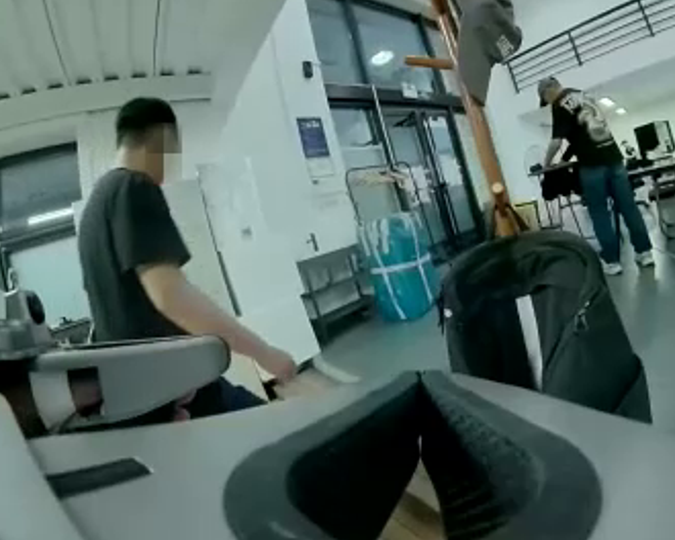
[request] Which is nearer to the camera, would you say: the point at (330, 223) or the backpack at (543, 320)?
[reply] The backpack at (543, 320).
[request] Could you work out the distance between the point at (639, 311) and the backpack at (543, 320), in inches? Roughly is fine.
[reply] Somewhere around 65 inches.
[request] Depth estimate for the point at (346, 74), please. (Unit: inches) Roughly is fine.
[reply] I'd say 141 inches.
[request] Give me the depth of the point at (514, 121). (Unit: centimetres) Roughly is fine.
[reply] The point at (514, 121) sits about 486 centimetres away.
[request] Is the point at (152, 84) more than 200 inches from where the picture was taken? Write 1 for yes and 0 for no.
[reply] 0
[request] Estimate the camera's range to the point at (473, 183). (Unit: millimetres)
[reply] It's 4667 millimetres away.
